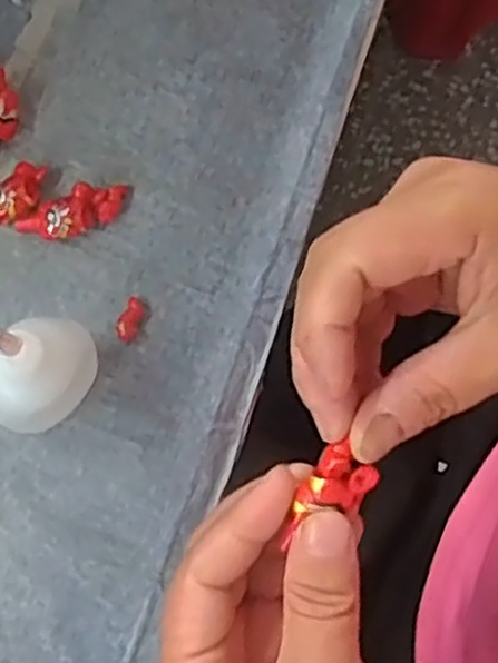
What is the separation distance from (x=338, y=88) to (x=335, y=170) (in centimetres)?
76.3

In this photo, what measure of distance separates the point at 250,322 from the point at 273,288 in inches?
0.71

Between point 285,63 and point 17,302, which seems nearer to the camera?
point 17,302

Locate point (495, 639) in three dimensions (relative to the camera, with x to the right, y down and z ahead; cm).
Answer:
(9.9, 12.7, 35.8)

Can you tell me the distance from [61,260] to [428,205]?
0.160 m

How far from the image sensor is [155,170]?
0.348 metres

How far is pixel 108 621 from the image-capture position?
30.2 centimetres

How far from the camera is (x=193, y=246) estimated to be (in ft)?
1.119

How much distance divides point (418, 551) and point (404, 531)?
1.2cm

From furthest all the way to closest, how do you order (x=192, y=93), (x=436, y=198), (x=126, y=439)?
(x=192, y=93), (x=126, y=439), (x=436, y=198)

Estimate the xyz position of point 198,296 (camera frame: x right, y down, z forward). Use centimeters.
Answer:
(-2.2, -1.4, 33.6)

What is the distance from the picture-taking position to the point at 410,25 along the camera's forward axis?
117.3 centimetres

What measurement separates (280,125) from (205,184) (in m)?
0.043

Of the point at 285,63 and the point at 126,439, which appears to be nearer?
the point at 126,439

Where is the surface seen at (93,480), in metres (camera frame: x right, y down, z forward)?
(-0.061, 0.058, 0.314)

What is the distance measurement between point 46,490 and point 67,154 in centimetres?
14.3

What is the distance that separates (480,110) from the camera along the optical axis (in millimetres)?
1169

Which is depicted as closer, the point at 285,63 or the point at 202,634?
the point at 202,634

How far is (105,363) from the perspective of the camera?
1.072ft

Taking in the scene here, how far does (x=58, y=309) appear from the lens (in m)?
0.329

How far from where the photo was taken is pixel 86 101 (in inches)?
13.91

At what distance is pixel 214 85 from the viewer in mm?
359

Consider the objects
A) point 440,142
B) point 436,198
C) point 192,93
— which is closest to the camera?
point 436,198
